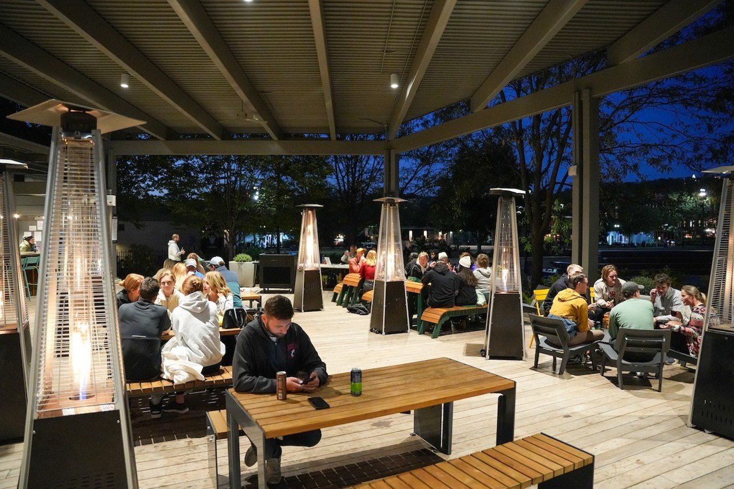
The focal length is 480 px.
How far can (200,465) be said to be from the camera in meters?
3.49

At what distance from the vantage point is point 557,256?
92.0 feet

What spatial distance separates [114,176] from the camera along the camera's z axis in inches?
551

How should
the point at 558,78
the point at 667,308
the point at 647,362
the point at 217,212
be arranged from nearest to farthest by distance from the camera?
the point at 647,362 < the point at 667,308 < the point at 558,78 < the point at 217,212

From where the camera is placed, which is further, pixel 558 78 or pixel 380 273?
pixel 558 78

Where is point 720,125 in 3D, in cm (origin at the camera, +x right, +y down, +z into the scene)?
(828, -279, 1123)

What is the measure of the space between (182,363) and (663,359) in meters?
4.82

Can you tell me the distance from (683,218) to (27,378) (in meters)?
16.5

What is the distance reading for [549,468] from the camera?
8.14ft

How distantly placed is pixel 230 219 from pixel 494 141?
983 cm

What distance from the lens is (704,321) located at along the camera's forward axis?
4094 millimetres

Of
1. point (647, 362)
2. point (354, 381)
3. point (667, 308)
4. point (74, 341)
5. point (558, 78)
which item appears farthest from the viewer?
point (558, 78)

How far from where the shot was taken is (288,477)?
3.31 meters

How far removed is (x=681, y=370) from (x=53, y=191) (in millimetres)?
6827

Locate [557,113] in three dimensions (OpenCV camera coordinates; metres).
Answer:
(5.49, -3.79, 13.85)

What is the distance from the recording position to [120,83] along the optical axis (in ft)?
30.2

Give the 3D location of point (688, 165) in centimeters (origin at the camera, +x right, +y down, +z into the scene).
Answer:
(781, -192, 1164)

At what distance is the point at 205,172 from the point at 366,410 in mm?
16525

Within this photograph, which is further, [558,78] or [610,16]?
[558,78]

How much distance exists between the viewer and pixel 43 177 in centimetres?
1748

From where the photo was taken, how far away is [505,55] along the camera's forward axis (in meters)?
8.29

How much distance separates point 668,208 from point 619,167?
2311mm

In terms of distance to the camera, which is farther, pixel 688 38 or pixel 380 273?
pixel 688 38
